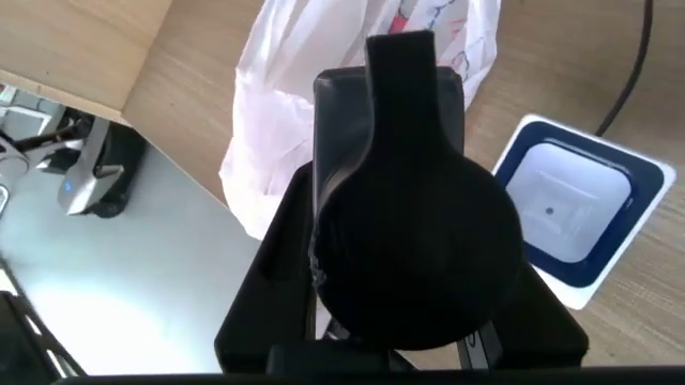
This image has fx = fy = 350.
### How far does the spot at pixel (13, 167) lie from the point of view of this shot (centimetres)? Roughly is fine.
I'd say 144 centimetres.

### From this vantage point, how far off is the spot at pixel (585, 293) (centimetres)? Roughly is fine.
Somewhere near 22 centimetres.

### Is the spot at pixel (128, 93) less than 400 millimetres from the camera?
No

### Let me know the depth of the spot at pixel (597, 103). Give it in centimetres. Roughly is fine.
28 centimetres from the camera.

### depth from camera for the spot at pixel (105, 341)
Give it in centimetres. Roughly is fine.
Depth: 155 centimetres.

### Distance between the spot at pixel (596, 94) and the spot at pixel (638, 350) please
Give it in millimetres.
I'd say 195 millimetres.

